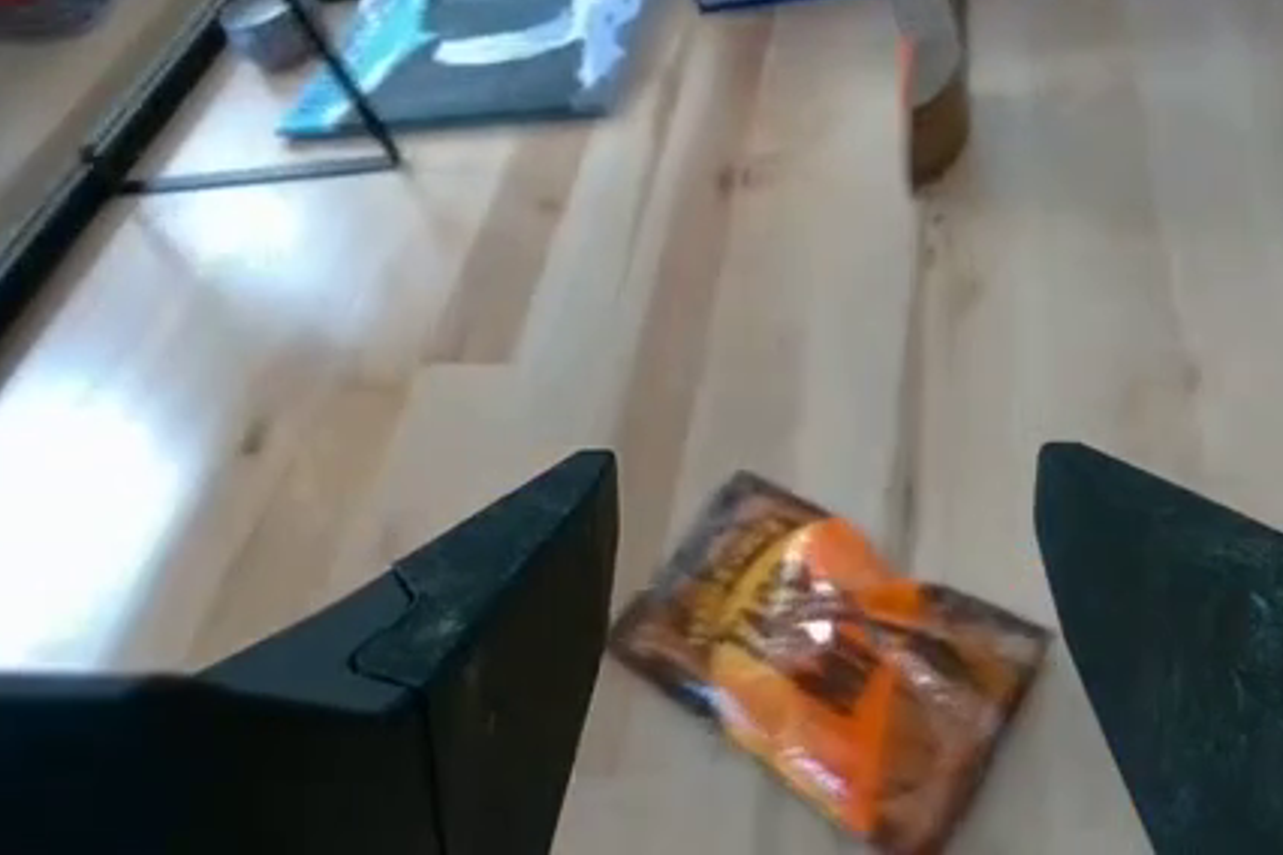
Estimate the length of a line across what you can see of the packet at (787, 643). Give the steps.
True size: about 12.1 cm
Edges: (661, 573), (990, 755)
Size in the image = sqrt((990 - 661)^2 + (755 - 573)^2) = 376 px
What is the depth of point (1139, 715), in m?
0.08
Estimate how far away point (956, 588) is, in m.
0.31
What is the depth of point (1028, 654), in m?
0.28
